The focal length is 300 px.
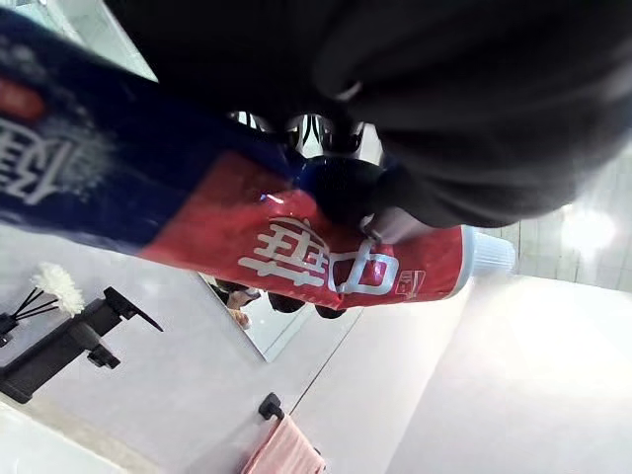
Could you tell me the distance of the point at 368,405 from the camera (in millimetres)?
1010

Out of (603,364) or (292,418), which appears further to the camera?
(603,364)

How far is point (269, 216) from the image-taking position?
91mm

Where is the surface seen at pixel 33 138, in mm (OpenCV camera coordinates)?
(-60, -22, 60)

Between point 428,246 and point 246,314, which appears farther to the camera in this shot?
point 246,314

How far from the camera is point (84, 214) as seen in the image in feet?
0.232

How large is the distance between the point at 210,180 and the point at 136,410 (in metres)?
0.588

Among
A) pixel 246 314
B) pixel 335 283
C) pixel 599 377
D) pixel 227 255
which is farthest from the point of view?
pixel 599 377

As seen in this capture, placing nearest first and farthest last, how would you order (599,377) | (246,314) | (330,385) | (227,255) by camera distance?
(227,255), (246,314), (330,385), (599,377)

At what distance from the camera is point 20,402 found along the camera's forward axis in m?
0.348

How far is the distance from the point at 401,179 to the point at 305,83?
0.036 meters

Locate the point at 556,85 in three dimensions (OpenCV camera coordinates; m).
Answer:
(0.034, -0.024, 0.044)

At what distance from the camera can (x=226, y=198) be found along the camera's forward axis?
0.083 meters

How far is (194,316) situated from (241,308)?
9.2 cm

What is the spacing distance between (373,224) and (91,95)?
0.274 feet

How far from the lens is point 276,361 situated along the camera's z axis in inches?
27.70

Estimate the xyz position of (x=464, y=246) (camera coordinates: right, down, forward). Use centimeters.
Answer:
(5.7, 0.0, 12.2)

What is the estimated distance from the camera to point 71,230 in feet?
0.234

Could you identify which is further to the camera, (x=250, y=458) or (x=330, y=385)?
(x=330, y=385)

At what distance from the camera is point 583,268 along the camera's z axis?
1.580 metres

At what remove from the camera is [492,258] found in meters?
0.142

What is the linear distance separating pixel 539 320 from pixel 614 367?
1.088ft

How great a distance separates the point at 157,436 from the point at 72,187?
0.623 meters
